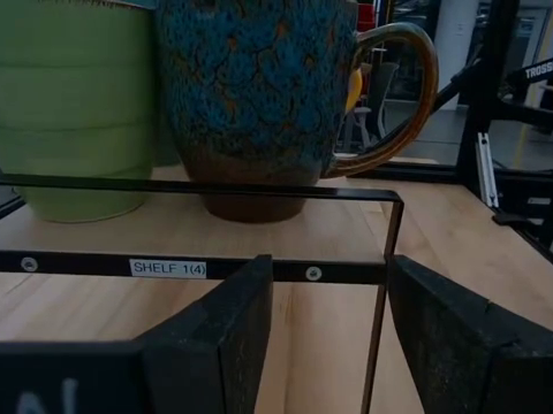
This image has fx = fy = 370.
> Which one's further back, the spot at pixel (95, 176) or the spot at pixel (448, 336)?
spot at pixel (95, 176)
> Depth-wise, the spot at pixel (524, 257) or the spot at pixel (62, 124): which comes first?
spot at pixel (62, 124)
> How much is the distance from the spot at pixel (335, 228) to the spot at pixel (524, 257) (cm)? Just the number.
41
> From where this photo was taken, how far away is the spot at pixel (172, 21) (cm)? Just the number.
16
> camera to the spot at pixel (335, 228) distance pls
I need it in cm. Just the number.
20
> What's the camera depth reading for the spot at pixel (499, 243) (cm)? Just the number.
50
